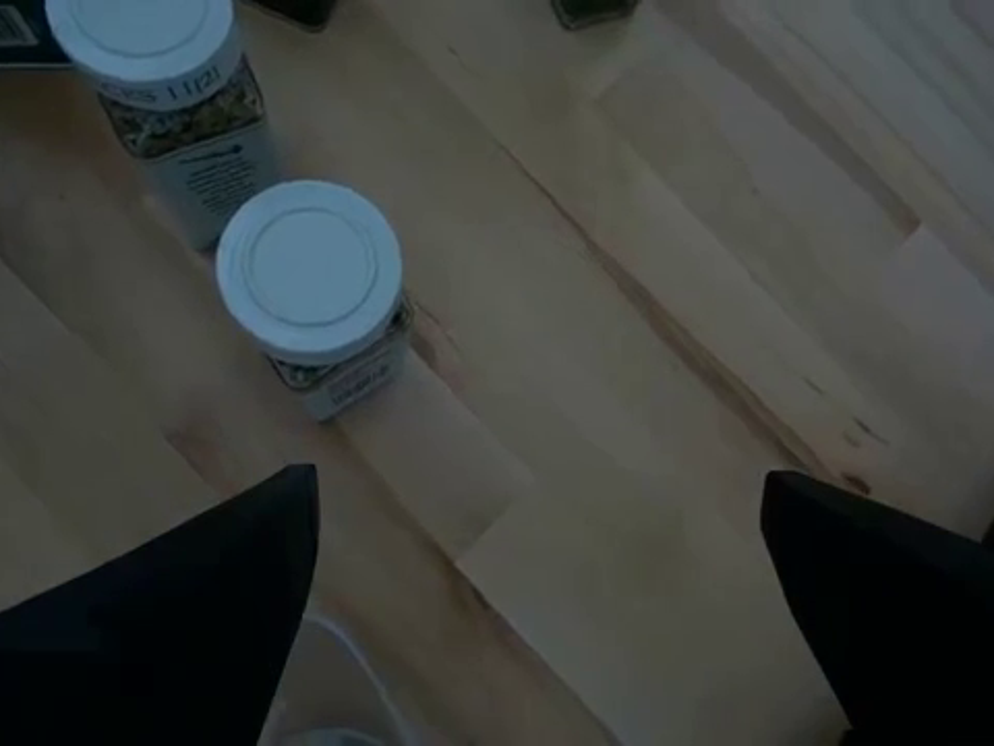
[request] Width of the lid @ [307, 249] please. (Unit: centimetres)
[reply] 4.3 centimetres
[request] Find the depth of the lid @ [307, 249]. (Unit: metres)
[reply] 0.165 metres
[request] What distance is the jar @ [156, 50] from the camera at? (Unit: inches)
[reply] 6.6 inches
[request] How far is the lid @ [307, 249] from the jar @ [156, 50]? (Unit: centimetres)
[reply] 6.4 centimetres
